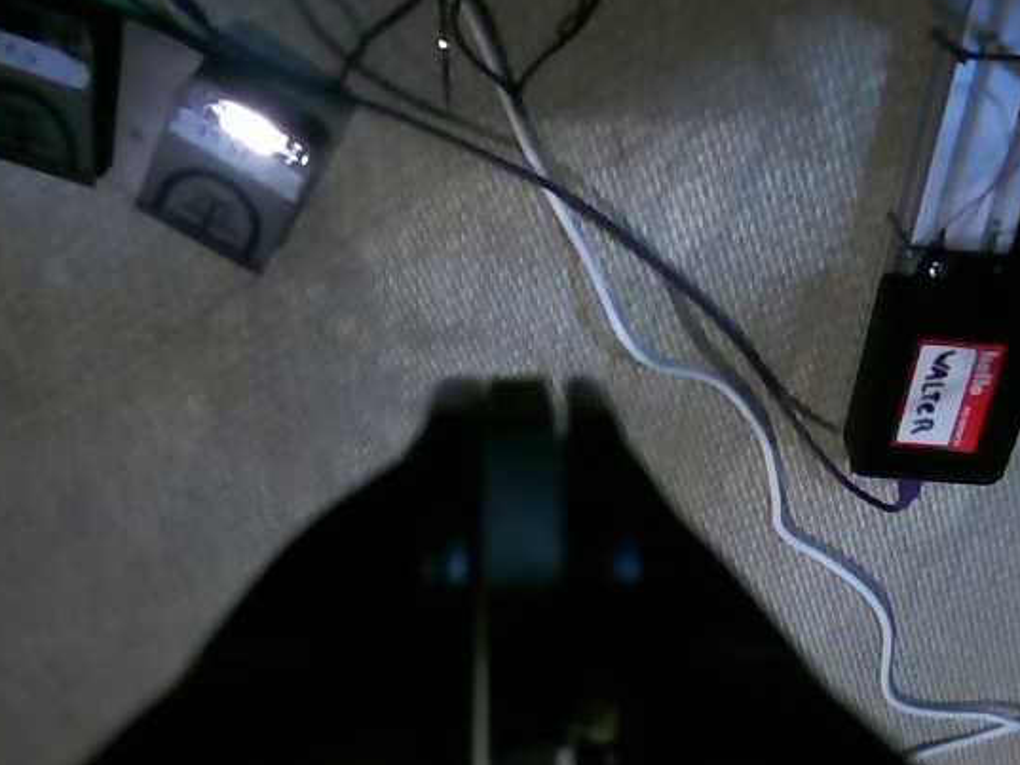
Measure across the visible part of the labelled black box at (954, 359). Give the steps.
Physical size ≈ 13.2 cm
Edges: (927, 479), (977, 265)
Size in the image = √((977 − 927)² + (479 − 265)²) = 220 px
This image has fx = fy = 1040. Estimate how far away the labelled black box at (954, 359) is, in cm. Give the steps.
Depth = focal length × physical size / size in the image = 1040 × 13.2 / 220 = 62.4 cm
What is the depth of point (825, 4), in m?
0.56
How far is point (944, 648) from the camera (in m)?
0.77
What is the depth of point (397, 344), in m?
0.71
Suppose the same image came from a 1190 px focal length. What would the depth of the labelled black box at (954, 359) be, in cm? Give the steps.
Depth = focal length × physical size / size in the image = 1190 × 13.2 / 220 = 71.4 cm
